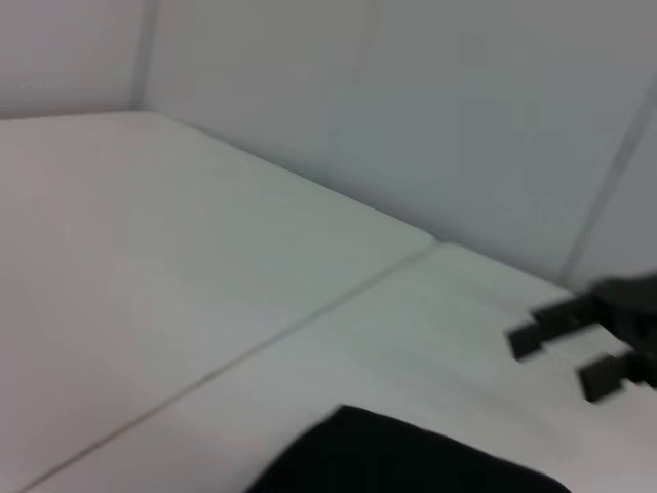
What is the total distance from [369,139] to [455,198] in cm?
15.0

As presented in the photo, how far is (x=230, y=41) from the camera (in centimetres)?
97.0

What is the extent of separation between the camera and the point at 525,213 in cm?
79.6

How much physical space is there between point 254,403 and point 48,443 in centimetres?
14.0

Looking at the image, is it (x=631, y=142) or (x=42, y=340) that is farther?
(x=631, y=142)

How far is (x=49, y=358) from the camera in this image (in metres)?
0.45

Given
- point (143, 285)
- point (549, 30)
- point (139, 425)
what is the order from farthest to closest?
point (549, 30) > point (143, 285) > point (139, 425)

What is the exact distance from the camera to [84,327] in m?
0.49

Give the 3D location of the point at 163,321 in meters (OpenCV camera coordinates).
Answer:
(-0.131, 0.060, 0.521)

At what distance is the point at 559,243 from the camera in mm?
783

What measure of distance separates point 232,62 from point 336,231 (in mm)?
363

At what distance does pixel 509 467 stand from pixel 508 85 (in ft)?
1.61

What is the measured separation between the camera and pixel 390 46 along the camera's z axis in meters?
0.84

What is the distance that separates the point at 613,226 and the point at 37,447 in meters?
0.65

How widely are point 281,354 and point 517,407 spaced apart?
209 mm

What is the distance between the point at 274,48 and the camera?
93.2 centimetres

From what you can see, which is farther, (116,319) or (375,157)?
(375,157)

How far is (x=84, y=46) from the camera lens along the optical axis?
89.8cm

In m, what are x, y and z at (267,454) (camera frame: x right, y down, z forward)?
(-0.036, 0.136, 0.418)

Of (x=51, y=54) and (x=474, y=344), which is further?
(x=51, y=54)

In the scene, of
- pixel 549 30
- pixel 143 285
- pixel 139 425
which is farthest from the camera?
pixel 549 30

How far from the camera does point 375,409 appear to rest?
1.611ft

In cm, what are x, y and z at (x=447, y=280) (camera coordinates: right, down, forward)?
(14.9, 3.7, 74.2)
